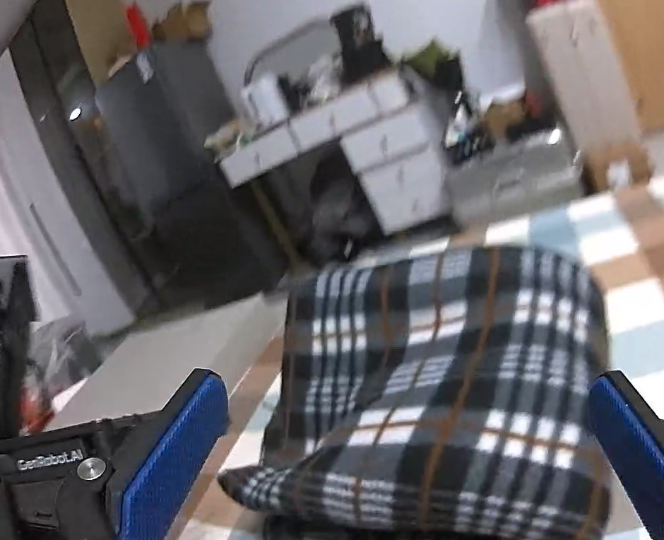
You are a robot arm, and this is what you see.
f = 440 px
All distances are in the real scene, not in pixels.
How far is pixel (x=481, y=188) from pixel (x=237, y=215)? ~4.0 feet.
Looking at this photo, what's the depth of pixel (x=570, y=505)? ~0.6 feet.
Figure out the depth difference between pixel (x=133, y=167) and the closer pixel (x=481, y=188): ~3.0 feet.
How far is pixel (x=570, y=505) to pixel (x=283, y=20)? ~7.7 feet.
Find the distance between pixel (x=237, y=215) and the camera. ~6.9 feet.
